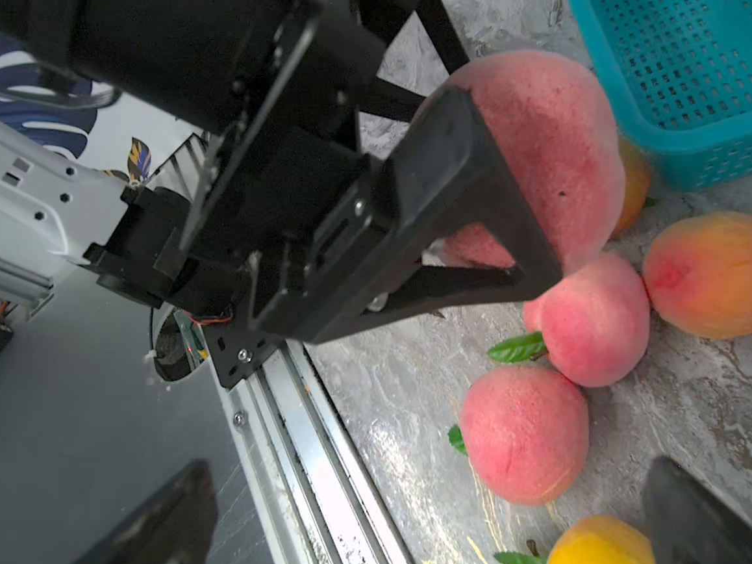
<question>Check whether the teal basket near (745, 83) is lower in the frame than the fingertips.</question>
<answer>no</answer>
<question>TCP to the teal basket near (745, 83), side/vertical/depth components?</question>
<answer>24.4cm right, 3.5cm up, 29.9cm forward</answer>
